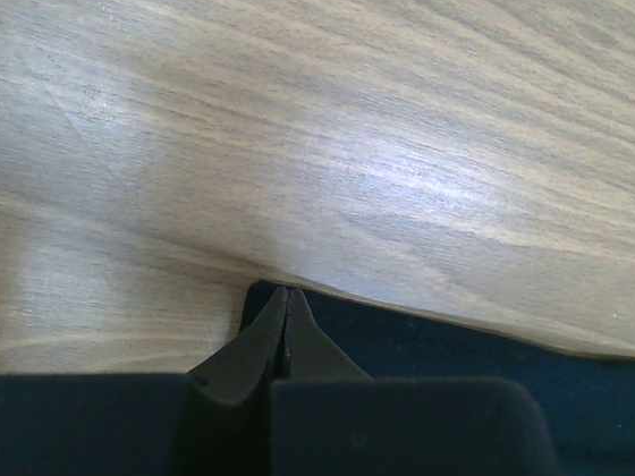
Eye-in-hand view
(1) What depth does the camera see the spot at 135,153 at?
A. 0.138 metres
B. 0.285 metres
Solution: A
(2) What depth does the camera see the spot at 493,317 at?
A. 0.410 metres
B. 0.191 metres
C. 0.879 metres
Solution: B
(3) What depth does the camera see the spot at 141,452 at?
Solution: 0.030 metres
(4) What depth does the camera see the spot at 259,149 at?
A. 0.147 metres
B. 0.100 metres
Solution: A
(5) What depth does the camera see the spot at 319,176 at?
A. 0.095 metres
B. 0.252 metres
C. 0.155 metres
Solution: C
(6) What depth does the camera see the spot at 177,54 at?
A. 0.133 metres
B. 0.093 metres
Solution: A
